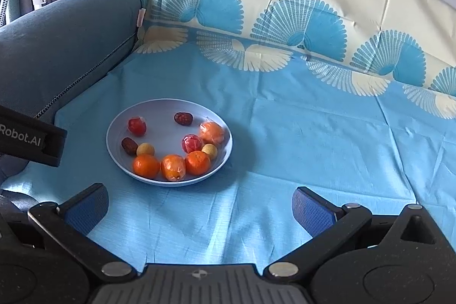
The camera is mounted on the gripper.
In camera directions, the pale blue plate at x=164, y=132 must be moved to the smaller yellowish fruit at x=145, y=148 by 20 mm to the left, 21 mm down and 63 mm back.
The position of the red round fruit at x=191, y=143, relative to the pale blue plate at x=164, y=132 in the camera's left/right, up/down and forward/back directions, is 47 mm to the right, 13 mm down and 47 mm back.
